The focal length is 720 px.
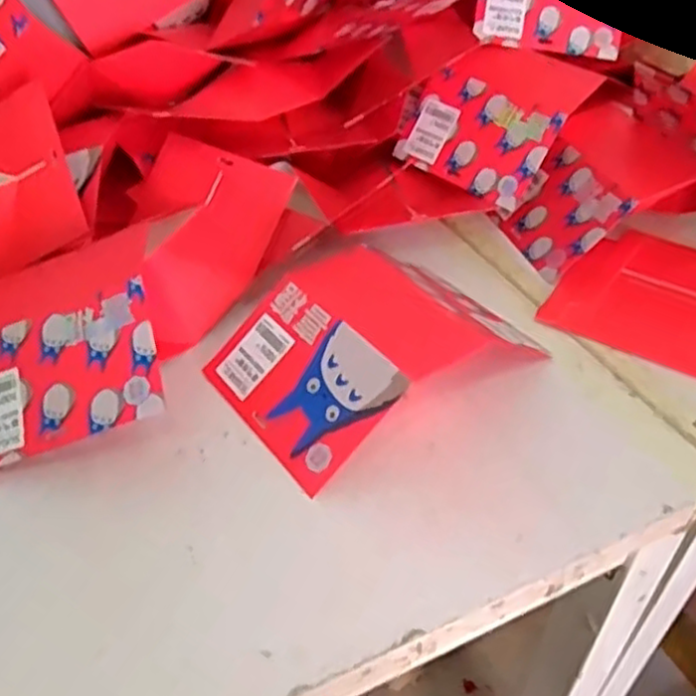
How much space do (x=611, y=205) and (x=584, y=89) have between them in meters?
0.128

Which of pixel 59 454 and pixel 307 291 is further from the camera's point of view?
pixel 307 291

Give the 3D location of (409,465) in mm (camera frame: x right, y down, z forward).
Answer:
(41, 79, 482)

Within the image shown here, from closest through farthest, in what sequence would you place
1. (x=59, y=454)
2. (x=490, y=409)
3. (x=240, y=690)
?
(x=240, y=690) → (x=59, y=454) → (x=490, y=409)

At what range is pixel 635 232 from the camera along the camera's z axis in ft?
2.248

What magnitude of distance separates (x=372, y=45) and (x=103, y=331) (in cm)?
41.4

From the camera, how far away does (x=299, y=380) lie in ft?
1.641

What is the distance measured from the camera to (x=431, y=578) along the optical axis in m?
0.415

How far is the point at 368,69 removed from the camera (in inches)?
28.08

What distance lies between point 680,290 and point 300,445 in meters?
0.372

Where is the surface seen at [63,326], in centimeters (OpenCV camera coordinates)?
(-19.4, -1.5, 48.9)

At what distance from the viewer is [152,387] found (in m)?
0.461

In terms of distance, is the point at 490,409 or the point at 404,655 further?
the point at 490,409

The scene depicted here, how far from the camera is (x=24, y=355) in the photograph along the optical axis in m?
0.491

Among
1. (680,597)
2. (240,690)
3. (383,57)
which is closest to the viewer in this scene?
(240,690)

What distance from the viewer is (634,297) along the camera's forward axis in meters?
0.618

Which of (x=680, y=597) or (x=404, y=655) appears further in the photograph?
(x=680, y=597)

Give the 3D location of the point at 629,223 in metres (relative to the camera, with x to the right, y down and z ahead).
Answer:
(0.271, -0.120, 0.689)

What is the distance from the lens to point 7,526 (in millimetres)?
444

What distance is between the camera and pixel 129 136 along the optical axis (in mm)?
688

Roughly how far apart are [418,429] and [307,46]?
0.412 m

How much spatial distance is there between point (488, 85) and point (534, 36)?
0.296 feet

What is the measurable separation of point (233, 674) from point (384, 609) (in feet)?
0.287
